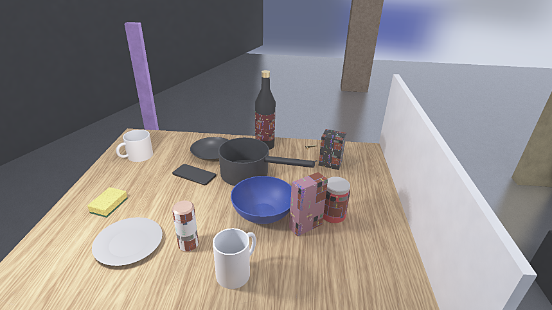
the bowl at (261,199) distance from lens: 1.094 m.
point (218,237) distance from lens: 0.818 m.
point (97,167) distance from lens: 1.231 m.
